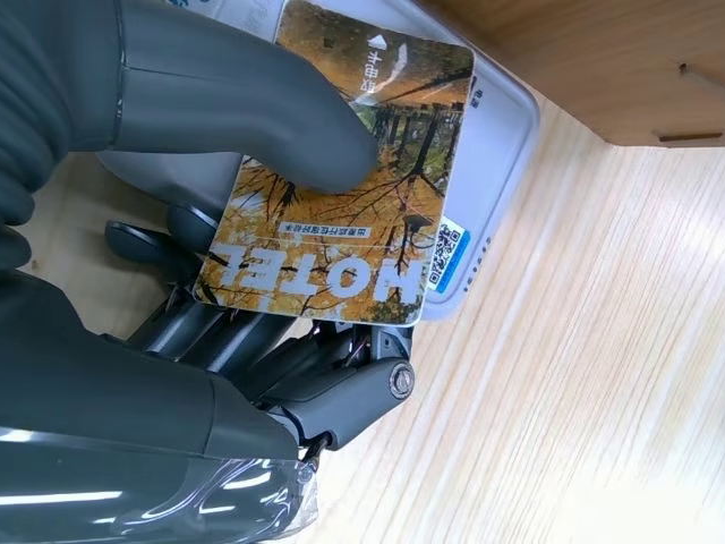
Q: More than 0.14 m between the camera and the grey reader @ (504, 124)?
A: yep
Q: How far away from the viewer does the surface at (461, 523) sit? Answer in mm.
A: 243 mm
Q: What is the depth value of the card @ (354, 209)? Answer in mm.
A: 129 mm
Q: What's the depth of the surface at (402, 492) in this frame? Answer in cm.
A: 22.3 cm
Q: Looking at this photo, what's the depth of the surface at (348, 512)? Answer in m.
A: 0.211 m
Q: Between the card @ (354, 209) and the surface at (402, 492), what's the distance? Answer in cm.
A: 15.3 cm
